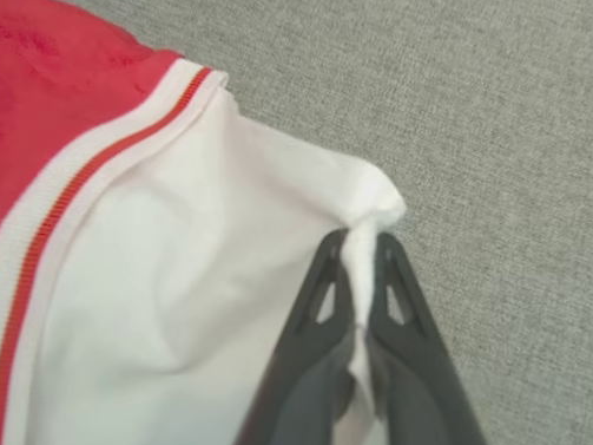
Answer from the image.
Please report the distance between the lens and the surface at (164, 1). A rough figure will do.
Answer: Estimated at 0.19 meters.
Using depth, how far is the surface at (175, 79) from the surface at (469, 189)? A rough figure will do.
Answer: Approximately 0.09 meters.
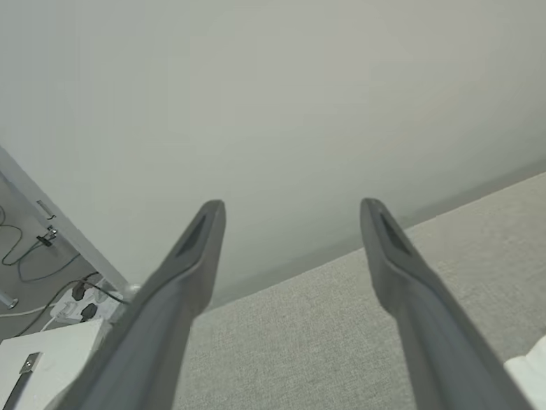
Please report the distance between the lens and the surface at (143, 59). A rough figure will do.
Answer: Estimated at 0.39 meters.
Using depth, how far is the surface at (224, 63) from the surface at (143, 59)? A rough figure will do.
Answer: Approximately 0.09 meters.
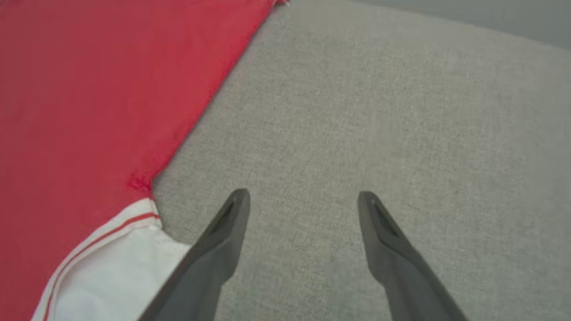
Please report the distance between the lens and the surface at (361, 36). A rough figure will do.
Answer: Estimated at 0.27 meters.
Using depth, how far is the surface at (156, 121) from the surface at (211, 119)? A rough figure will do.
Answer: Approximately 0.04 meters.
